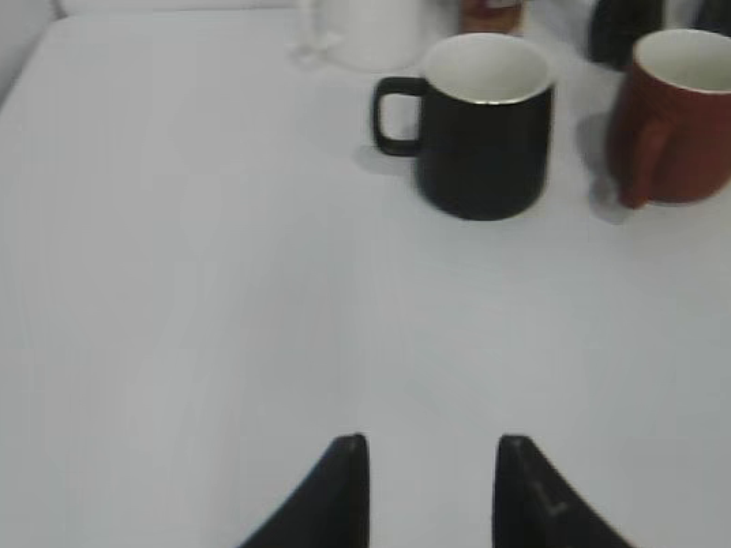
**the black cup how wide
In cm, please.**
Close to 11.3 cm.

